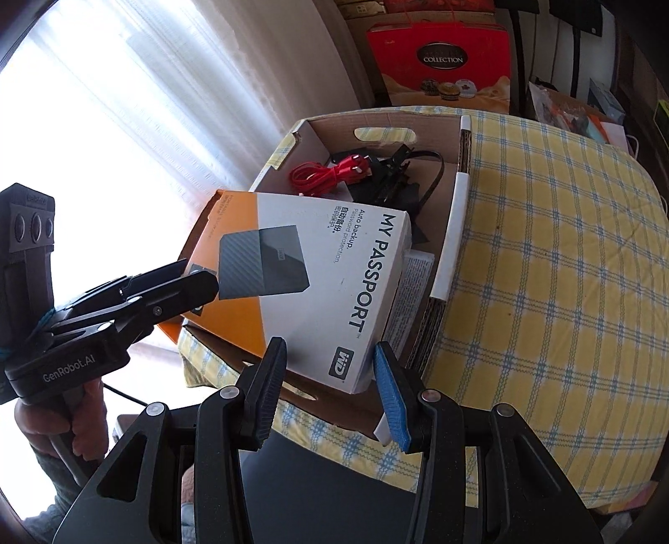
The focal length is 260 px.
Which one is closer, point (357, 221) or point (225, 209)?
point (357, 221)

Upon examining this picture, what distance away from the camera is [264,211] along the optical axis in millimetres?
162

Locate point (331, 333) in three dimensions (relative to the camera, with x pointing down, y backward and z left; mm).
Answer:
(27, -123, -2)

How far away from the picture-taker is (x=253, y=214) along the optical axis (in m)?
0.164

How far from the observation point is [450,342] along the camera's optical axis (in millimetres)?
168

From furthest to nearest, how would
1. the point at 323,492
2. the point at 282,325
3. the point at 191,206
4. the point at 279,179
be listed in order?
the point at 191,206 > the point at 279,179 > the point at 323,492 > the point at 282,325

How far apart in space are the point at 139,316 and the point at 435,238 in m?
0.214

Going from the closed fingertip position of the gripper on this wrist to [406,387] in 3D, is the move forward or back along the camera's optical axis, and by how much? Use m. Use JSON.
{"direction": "back", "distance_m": 0.047}

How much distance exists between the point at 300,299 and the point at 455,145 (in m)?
0.204

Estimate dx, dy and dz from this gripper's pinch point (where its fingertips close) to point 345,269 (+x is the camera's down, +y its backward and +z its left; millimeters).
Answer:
(-41, -3, -8)

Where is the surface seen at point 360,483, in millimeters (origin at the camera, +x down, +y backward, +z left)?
(162, -154, -26)

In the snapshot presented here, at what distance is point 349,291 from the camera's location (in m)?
0.127

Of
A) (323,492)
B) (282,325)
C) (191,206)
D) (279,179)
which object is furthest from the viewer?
(191,206)

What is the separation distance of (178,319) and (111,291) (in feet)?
1.230

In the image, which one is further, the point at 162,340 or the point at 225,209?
the point at 162,340

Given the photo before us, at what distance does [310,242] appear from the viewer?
0.143 meters

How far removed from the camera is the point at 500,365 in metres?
0.145

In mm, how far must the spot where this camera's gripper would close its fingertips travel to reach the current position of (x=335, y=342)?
11

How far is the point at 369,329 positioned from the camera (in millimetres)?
119

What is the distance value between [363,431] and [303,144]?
26.8cm

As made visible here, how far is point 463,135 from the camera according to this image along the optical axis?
0.165 meters

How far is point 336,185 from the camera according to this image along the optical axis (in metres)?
0.239

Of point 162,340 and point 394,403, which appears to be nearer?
point 394,403

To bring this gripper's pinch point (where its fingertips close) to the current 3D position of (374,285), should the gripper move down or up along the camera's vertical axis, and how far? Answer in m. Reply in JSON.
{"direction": "up", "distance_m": 0.033}

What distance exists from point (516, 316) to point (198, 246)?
0.242 meters

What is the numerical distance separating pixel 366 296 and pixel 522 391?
139 millimetres

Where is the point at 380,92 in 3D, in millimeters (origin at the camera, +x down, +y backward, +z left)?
(-548, -608, -156)
